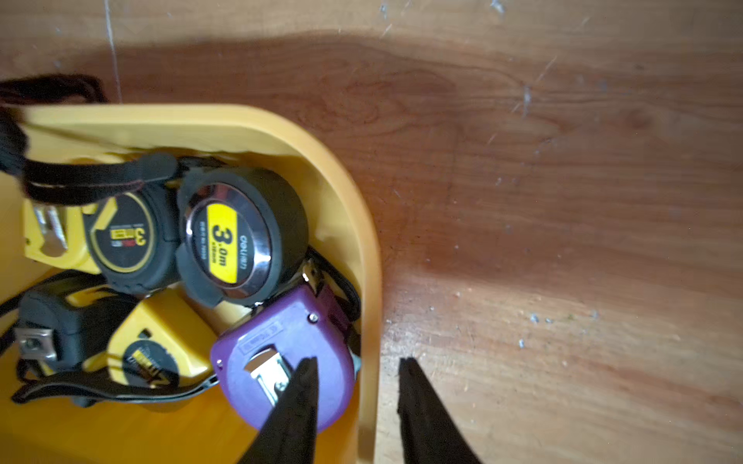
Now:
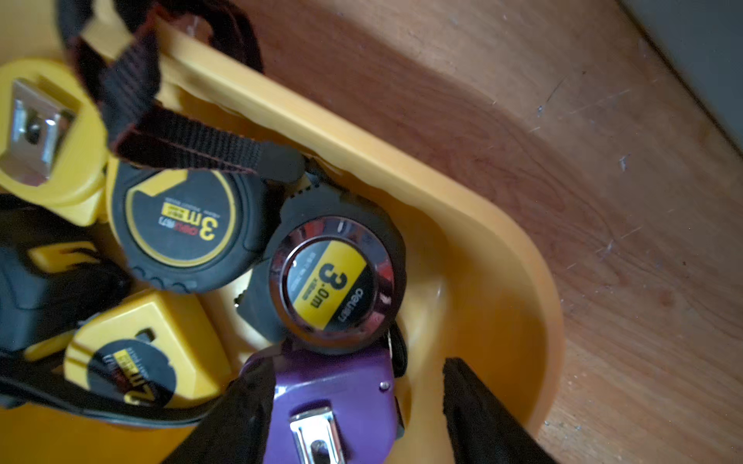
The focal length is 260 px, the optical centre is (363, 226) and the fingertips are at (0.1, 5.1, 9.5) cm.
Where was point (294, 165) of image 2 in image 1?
[166, 163]
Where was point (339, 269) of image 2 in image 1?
[223, 226]
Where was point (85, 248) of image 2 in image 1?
[103, 287]
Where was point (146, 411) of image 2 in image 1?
[161, 390]
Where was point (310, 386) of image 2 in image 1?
[252, 336]
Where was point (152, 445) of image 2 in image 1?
[185, 419]
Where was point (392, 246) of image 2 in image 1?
[248, 189]
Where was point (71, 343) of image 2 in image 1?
[107, 354]
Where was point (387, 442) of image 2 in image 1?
[337, 371]
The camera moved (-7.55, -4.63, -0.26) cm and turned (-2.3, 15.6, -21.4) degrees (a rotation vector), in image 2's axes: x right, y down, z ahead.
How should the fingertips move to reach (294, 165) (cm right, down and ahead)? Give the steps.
Match in image 1: (166, 163)
Lens distortion: small
Corrected for the turn = (166, 163) rotated by (2.3, -15.6, 21.4) degrees = (74, 27)
Parallax in x = 74 - 294 = -220 px
Pixels from centre = 74 - 363 = -289 px
Depth = (focal length · move right - pixels from centre · move ahead) / parallax = (260 · (-7.55) - (-289) · (-0.26)) / (-220) = (-1963 - 75.14) / (-220) = -2038.14 / (-220) = 9.3 cm
Right of the camera ≈ -2.5 cm
Down from the camera ≈ -2.0 cm
From the fingertips = (right, down, depth) - fingertips = (-2.5, -2.0, 9.3) - (0.1, 5.1, 9.5) = (-2.6, -7.1, -0.2) cm
Would the fingertips close on that exact spot? no
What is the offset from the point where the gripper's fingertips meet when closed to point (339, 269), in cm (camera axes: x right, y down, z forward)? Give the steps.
Match in image 1: (223, 226)
Lens distortion: small
Corrected for the turn = (223, 226) rotated by (2.3, -15.6, 21.4) degrees = (129, 137)
Parallax in x = 129 - 339 = -210 px
Pixels from centre = 129 - 363 = -234 px
Depth = (focal length · move right - pixels from centre · move ahead) / parallax = (260 · (-7.55) - (-234) · (-0.26)) / (-210) = (-1963 - 60.84) / (-210) = -2023.84 / (-210) = 9.6 cm
Right of the camera = (x - centre x) · depth / focal length = (339 - 363) · 9.6 / 260 = -0.9 cm
Down from the camera = (y - centre y) · depth / focal length = (269 - 226) · 9.6 / 260 = 1.6 cm
From the fingertips = (right, down, depth) - fingertips = (-0.9, 1.6, 9.6) - (0.1, 5.1, 9.5) = (-1.0, -3.5, 0.1) cm
Would the fingertips close on that exact spot? no
